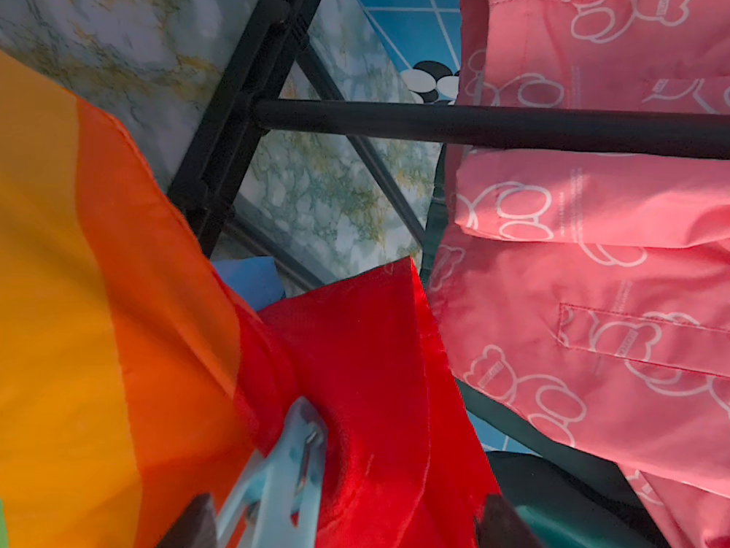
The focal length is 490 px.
> Looking at this photo, would you say the surface at (556,419) is nearer to the camera than the surface at (332,70)? (yes/no)
Yes
> Which lies at the greater depth: the surface at (522,147) or the surface at (213,19)? Use a full sentence.
Checking the surface at (522,147) against the surface at (213,19), the farther from the camera turns out to be the surface at (213,19).
> How far from the surface at (213,19) is the surface at (522,147)? Use a full sentence.
The surface at (522,147) and the surface at (213,19) sit about 252mm from each other.
> Please estimate how far the surface at (566,440) lies from the surface at (486,152). Use a full sentence.
distance from the surface at (566,440) to the surface at (486,152) is roughly 157mm
> Please report the distance between the lens and the surface at (566,440). Use a full sentence.
The distance between the lens and the surface at (566,440) is 287mm.
